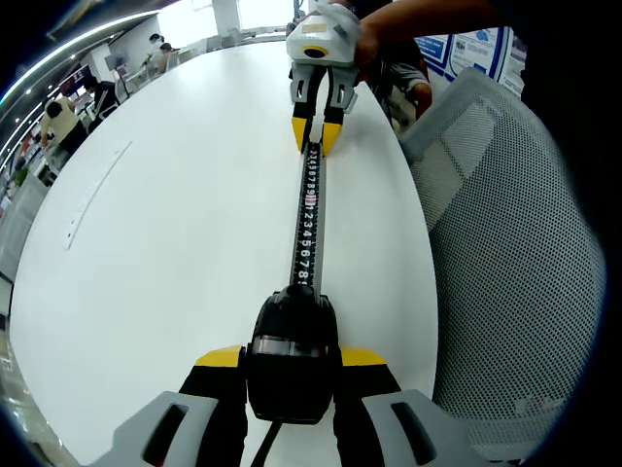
Less than 20 cm between the lens and the case at [293, 355]? True or false?
Answer: True.
Checking: how far is the spot at pixel [195, 313] from my camera right now, in cm? Digits only.
Answer: 17.5
Estimate the camera's range to the spot at pixel [171, 388]. Answer in cm. Digits only.
Answer: 13.9
How far is the case at [293, 355] to the spot at pixel [233, 201], in cm? Digits only.
Answer: 19.5
